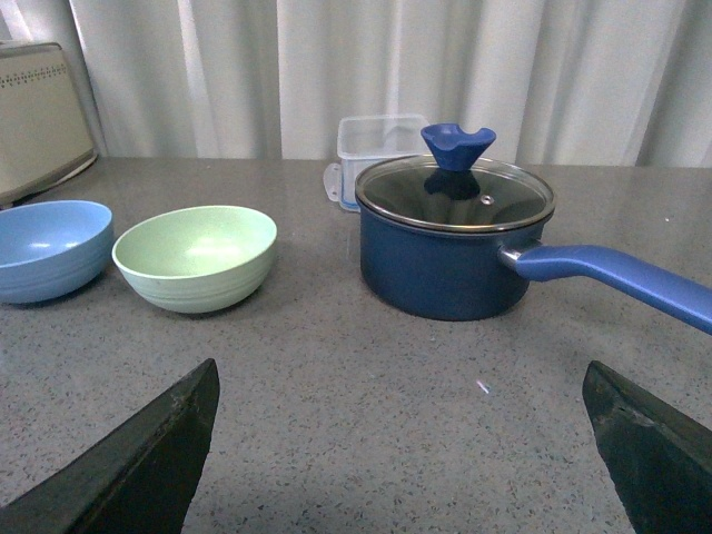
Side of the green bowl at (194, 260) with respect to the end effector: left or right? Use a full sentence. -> To center on the green bowl at (194, 260), the arm must translate left.
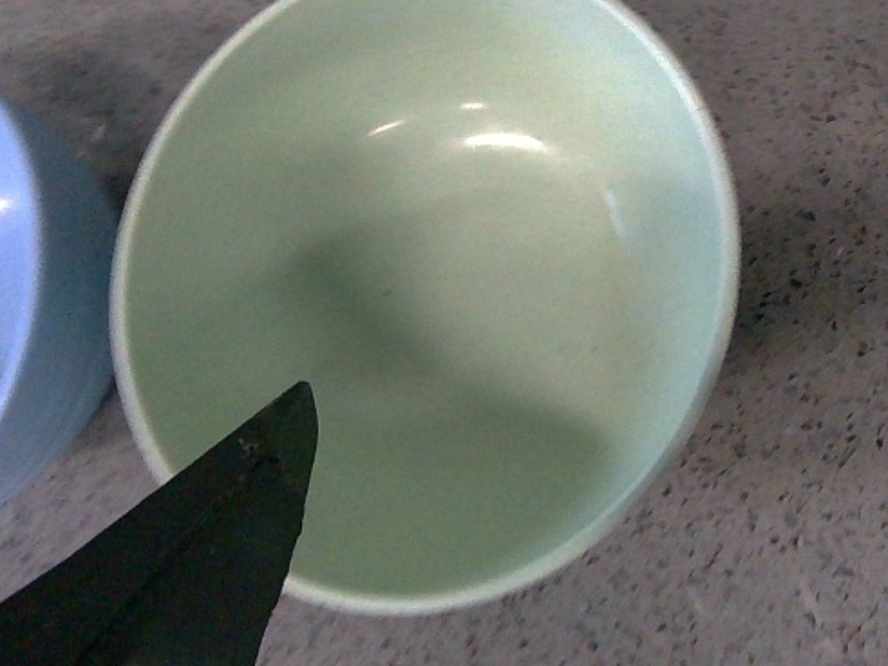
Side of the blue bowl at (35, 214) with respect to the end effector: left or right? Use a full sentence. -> To center on the blue bowl at (35, 214), the arm must translate left.
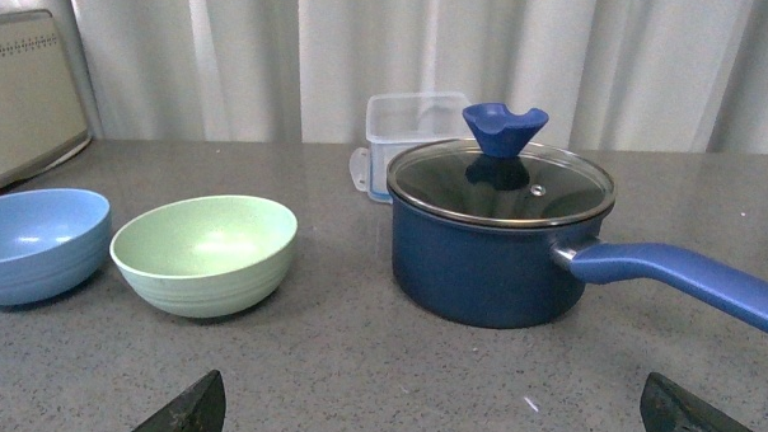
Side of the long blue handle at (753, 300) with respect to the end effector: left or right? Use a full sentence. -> To center on the long blue handle at (753, 300), the arm must translate right.
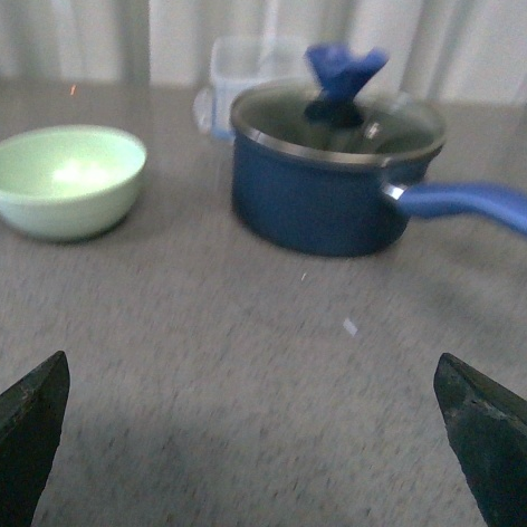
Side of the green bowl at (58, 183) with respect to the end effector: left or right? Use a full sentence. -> To center on the green bowl at (58, 183), the arm must translate left.
